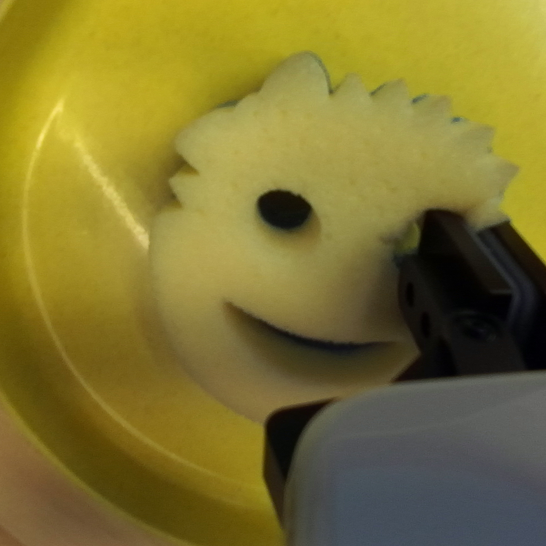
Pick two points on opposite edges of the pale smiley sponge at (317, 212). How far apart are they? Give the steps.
Real span ≈ 9.9 cm
Edge pixels: (203, 387), (403, 83)
Span in the image = √((403 − 203)² + (387 − 83)²) = 364 px
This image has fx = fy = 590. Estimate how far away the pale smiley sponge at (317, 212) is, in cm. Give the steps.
Depth = focal length × real span / span in the image = 590 × 9.9 / 364 = 16.0 cm
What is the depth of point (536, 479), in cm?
6.5
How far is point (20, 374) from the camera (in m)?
0.20
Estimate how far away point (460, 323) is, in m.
0.11
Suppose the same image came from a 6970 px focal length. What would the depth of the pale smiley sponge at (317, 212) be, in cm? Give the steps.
Depth = focal length × real span / span in the image = 6970 × 9.9 / 364 = 189.6 cm
